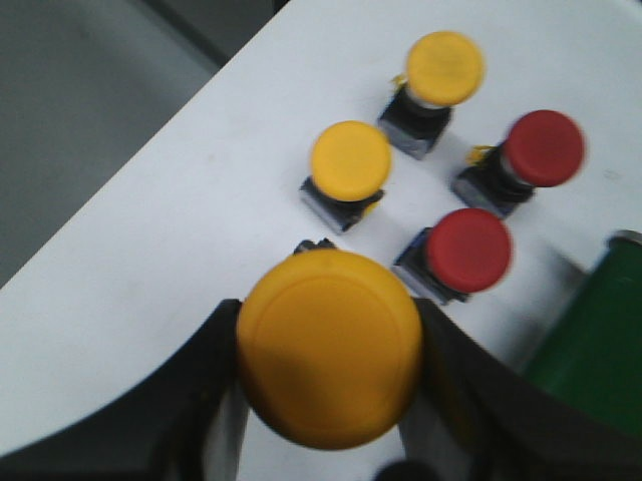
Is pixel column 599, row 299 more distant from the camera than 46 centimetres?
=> no
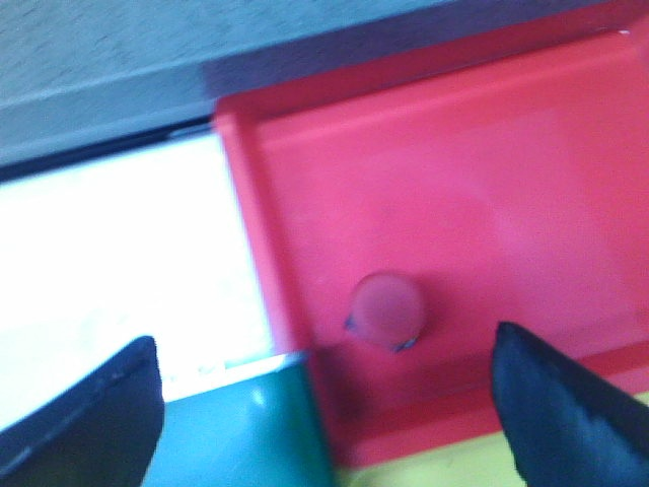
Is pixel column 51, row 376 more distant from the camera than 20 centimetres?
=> yes
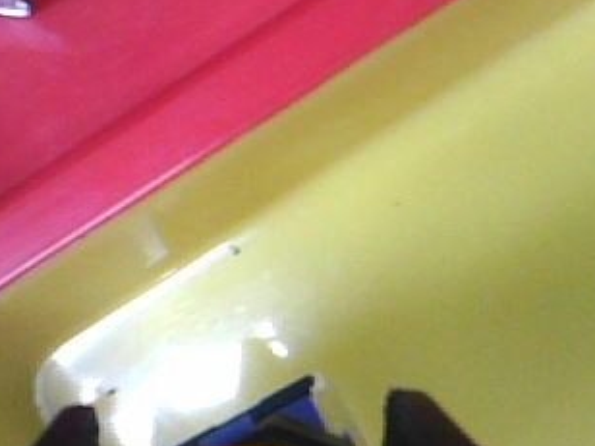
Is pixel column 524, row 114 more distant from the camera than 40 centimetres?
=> no
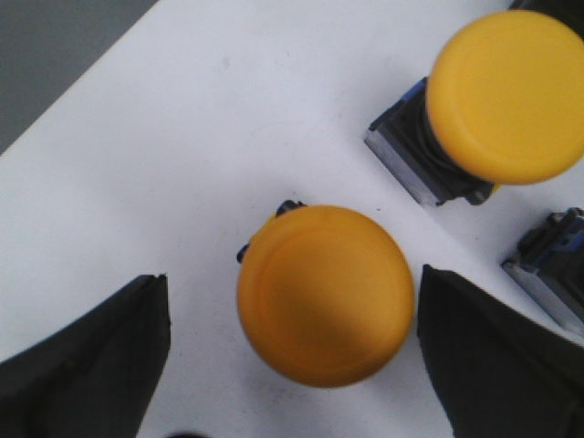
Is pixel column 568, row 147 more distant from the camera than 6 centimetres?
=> yes
